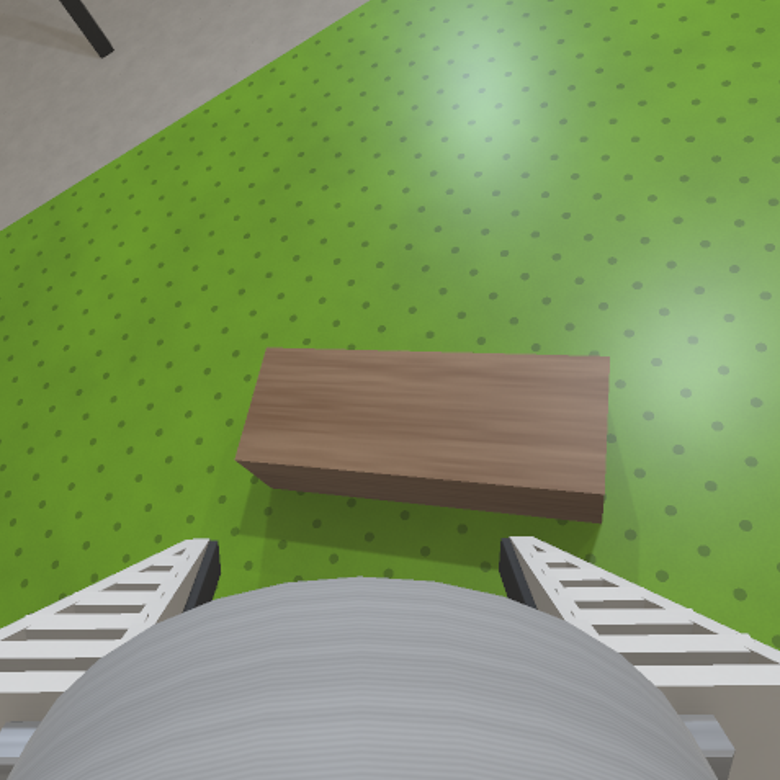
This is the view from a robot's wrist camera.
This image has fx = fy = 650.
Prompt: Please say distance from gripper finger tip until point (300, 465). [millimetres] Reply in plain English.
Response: The gap from the gripper tips to point (300, 465) is around 75mm.

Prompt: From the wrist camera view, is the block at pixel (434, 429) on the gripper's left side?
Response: no

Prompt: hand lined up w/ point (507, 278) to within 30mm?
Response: no

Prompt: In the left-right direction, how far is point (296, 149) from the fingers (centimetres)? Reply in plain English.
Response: The left/right displacement of point (296, 149) relative to the tool tip is 3cm left.

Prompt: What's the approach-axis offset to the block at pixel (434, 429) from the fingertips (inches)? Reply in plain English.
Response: The forward distance from the fingertips along the gripper's axis to the block at pixel (434, 429) is 3in.

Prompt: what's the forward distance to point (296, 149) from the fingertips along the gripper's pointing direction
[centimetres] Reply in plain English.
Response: For the fingertips to be even with point (296, 149), the arm must advance 22cm.

